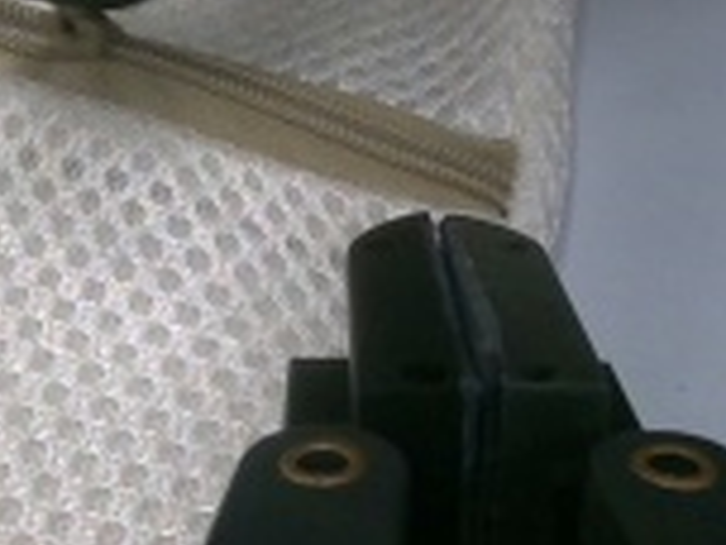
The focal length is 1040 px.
Relative to the camera, pixel x=685, y=537 sits at a depth of 6.5cm.
The distance between the camera and pixel x=618, y=145 comes out to 13.8cm.
Relative to the camera, pixel x=317, y=227 sits at a depth of 11.8cm.
Relative to the camera, pixel x=508, y=126 sits at a depth of 12.8cm.
